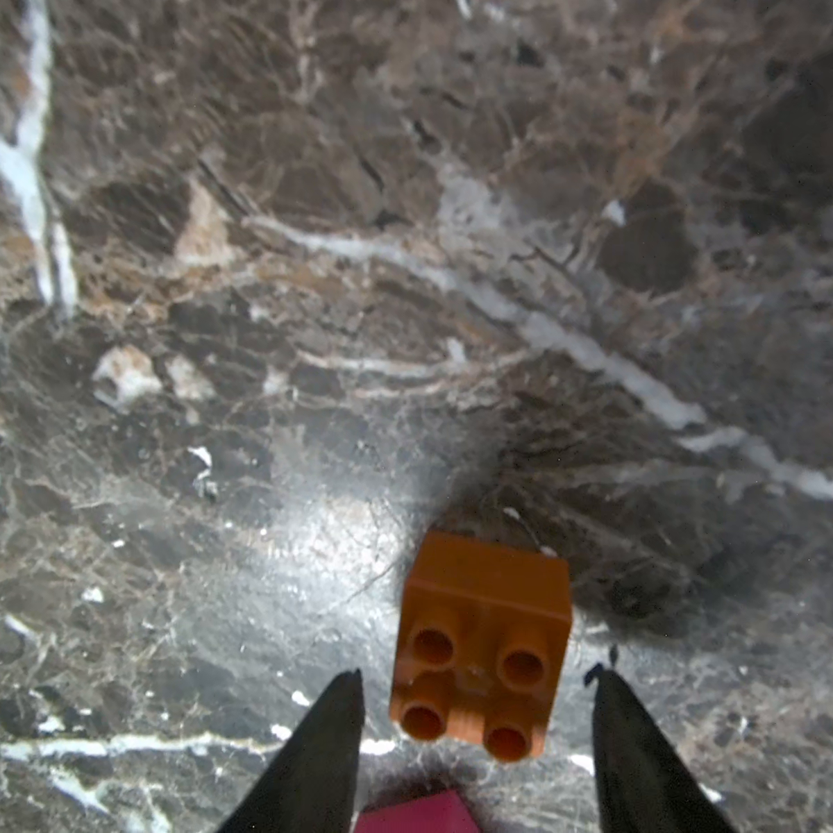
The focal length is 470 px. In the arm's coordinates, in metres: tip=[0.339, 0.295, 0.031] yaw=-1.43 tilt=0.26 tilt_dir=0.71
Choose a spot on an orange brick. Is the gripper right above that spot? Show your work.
Orange brick: at (487, 599)
Going straight down, the gripper lands at: (475, 694)
Gap right in the image ≈ 0.003 m
Gap up in the image ≈ 0.024 m
Image right, in the arm's axes = (cos(yaw), sin(yaw)) = (cos(-1.43), sin(-1.43)) = (0.140, -0.990)
Image up, in the arm's axes = (-sin(yaw), cos(yaw)) = (0.990, 0.140)
Move = gap right × image right + gap up × image up = 0.003 × (0.140, -0.990) + 0.024 × (0.990, 0.140) = (0.024, 0.000) m
New position = tip + move = (0.339, 0.295) + (0.024, 0.000) = (0.363, 0.295) m
Distance to move = √(0.024² + 0.000²) = 0.024 m
Lined up (within 0.02 m)? 0.024 ≥ 0.02, so no
